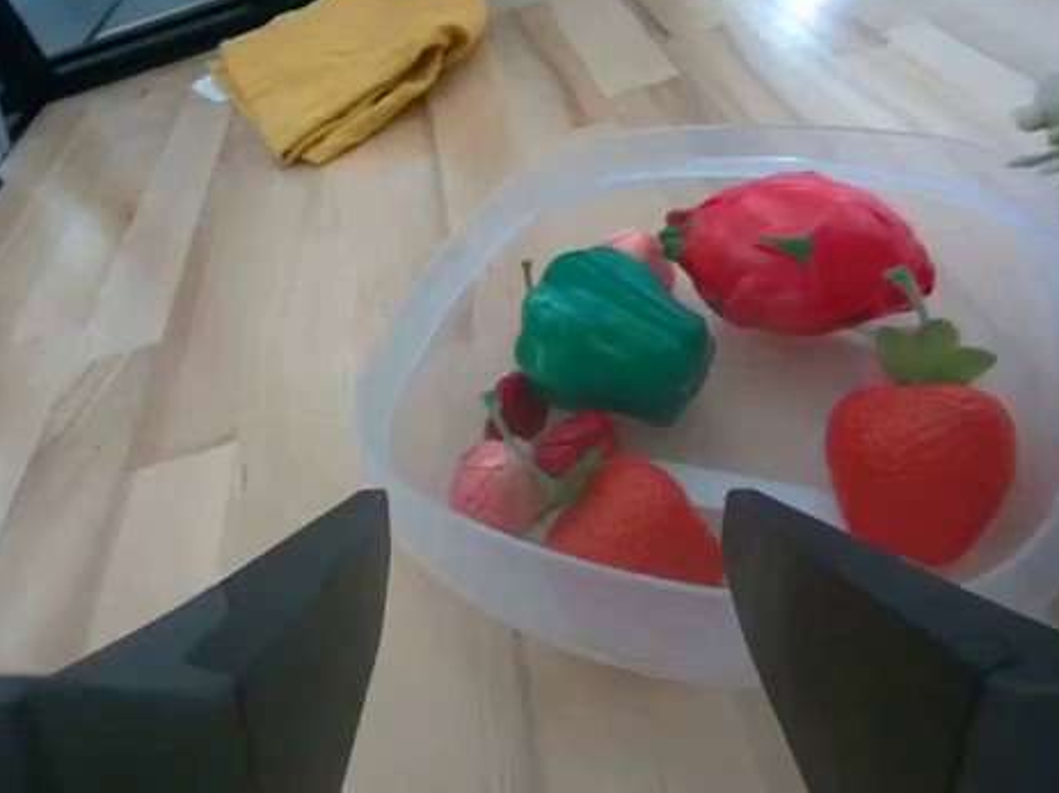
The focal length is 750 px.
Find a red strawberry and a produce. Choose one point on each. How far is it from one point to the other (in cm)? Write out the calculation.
Red strawberry: at (582, 435), depth ~ 19.7 cm
Produce: at (611, 348), depth ~ 20.0 cm
Offset in the image plane ~ 2.4 cm
Depth offset = 20.0 - 19.7 = 0.3 cm
Total distance = sqrt(offset in the image plane**2 + depth offset**2) = sqrt(2.4**2 + 0.3**2) = 2.4 cm
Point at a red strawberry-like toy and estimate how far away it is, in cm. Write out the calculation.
Location: (785, 247)
Edges: (774, 176), (820, 332)
Apparent size = sqrt((820 - 774)**2 + (332 - 176)**2) = 163 px
Actual size ~ 4.8 cm
Distance = focal length * actual size / apparent size = 750 * 4.8 / 163 = 22.1 cm
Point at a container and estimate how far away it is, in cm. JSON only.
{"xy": [653, 625], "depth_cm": 14.6}
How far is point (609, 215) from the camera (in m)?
0.262
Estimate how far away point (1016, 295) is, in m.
0.234
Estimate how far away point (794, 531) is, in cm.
9.0
